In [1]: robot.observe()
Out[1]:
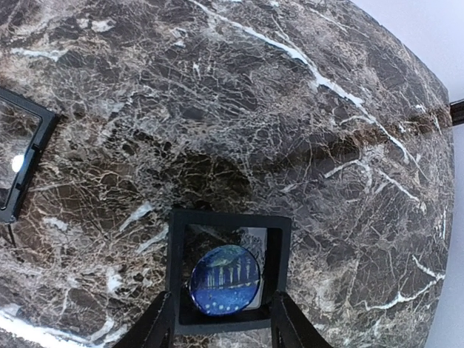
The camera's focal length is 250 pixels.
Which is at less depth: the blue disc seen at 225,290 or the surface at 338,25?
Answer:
The blue disc seen at 225,290.
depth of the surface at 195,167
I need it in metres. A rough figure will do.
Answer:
0.15 meters.
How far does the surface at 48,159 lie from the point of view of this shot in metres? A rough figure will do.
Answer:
0.12 meters.
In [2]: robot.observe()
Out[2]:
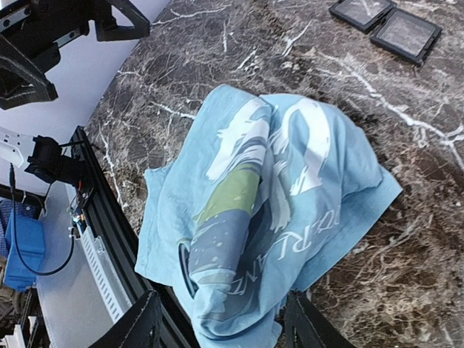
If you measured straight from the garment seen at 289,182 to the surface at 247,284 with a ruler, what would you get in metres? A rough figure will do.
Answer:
0.08 meters.
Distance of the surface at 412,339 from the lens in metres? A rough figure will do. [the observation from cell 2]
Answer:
0.15 meters.
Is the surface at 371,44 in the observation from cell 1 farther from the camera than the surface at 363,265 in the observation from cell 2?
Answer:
Yes.
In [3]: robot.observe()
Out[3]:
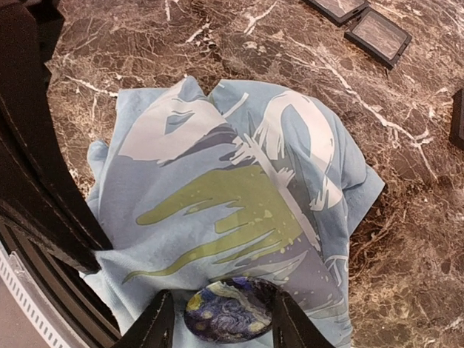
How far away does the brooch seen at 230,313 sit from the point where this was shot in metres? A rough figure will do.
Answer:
0.10 meters.
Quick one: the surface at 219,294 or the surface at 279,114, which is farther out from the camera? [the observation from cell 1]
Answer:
The surface at 279,114.
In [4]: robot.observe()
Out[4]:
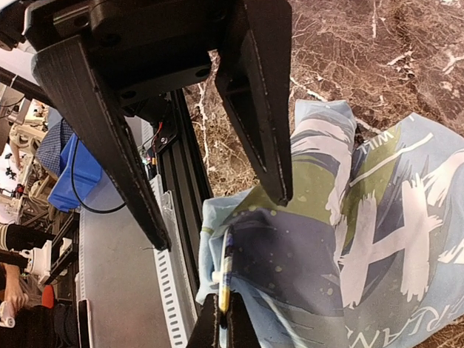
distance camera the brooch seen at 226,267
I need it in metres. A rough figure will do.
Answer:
0.09 meters.
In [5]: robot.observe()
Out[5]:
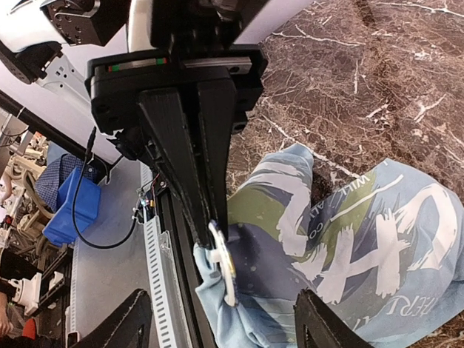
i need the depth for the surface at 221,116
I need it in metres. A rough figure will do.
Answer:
0.12 meters.
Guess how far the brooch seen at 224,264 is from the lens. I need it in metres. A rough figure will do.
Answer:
0.10 meters.
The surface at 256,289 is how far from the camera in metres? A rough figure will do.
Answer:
0.13 meters.
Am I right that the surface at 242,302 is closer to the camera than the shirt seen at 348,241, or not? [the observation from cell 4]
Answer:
Yes.
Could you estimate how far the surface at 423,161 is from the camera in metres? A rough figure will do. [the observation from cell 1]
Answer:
0.24 meters.
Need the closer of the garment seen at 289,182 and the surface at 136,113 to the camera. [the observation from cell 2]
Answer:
The garment seen at 289,182.
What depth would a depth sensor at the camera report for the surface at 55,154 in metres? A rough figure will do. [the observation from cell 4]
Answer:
0.69 meters.
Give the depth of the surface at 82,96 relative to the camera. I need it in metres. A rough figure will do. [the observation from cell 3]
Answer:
0.29 meters.
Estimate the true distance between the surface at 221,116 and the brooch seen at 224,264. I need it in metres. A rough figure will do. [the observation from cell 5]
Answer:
0.07 meters.
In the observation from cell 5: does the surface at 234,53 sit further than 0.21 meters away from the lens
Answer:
No.
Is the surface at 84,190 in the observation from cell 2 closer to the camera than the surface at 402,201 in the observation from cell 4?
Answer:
No.
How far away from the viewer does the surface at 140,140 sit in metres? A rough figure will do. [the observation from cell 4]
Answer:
0.57 meters.
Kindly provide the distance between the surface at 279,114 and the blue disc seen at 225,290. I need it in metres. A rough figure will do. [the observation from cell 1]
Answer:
0.12 meters.
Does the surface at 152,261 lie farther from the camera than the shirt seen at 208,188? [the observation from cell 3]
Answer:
No.
